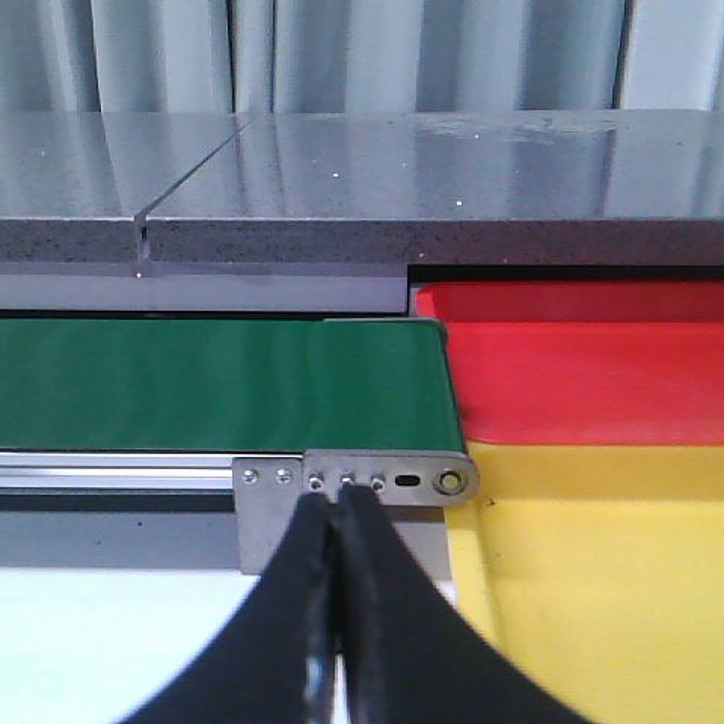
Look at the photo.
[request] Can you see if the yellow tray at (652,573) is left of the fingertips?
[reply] no
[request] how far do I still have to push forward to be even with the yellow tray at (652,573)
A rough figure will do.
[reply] approx. 0.20 m
